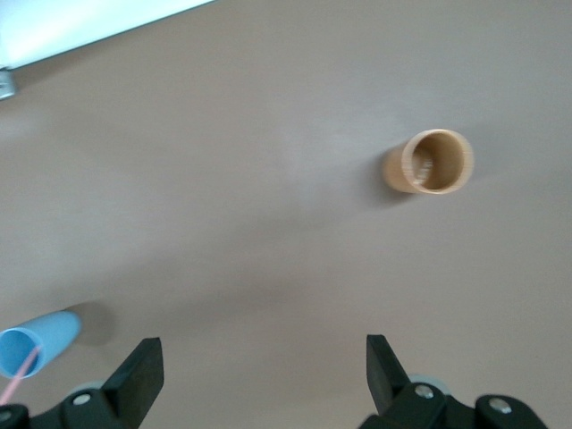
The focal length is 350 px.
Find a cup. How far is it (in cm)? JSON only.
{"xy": [41, 342], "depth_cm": 50.2}
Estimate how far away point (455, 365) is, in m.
0.587
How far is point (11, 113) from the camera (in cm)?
58.6
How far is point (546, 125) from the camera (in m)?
0.540
